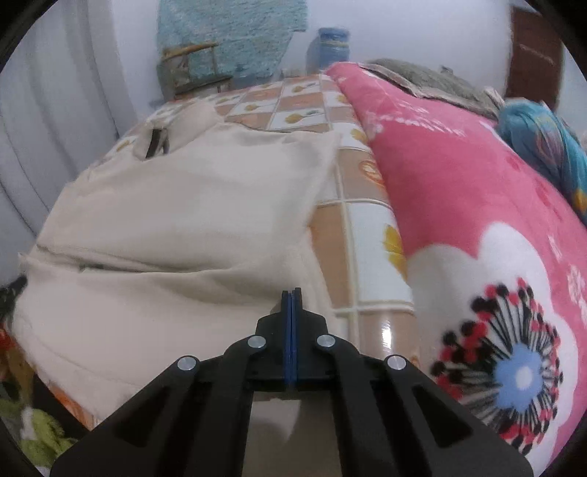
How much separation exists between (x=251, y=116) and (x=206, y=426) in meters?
0.45

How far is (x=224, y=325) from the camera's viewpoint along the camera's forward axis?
13.1cm

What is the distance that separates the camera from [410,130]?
24.2cm

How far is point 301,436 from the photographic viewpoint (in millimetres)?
85

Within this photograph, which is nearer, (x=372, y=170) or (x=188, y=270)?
(x=188, y=270)

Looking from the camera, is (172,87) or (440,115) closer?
(440,115)

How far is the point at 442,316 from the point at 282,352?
11.4 centimetres

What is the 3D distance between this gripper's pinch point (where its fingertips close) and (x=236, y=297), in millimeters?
37

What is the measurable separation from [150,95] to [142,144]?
1.86 m

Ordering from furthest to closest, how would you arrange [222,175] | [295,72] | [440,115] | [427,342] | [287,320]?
[295,72], [440,115], [222,175], [427,342], [287,320]

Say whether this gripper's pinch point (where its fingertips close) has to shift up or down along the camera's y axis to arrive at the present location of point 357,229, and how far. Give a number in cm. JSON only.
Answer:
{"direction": "up", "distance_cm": 4.7}

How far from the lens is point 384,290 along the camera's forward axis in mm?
133

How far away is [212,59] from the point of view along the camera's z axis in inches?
55.32

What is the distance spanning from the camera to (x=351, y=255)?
0.503ft

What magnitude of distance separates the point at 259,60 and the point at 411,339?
2152 mm

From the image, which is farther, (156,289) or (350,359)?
(156,289)

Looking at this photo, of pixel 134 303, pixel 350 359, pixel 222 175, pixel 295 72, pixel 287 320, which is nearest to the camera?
pixel 350 359

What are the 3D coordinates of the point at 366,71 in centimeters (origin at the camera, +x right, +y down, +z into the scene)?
(23.1, -52.0, 51.3)

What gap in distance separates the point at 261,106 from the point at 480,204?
0.45 metres

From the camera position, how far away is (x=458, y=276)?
0.12 metres

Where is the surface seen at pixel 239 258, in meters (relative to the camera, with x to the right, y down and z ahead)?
(-0.032, 0.010, 0.140)

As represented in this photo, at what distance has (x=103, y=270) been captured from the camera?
0.545ft

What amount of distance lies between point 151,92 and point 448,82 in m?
2.13

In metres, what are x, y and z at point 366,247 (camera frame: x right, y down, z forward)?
(0.054, 0.004, 0.156)

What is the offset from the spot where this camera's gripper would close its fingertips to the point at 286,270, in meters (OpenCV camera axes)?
(-0.003, -0.020, 0.004)

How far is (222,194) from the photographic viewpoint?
19.3cm

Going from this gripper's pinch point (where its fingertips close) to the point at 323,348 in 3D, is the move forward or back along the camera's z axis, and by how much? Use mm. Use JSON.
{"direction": "back", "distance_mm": 54}
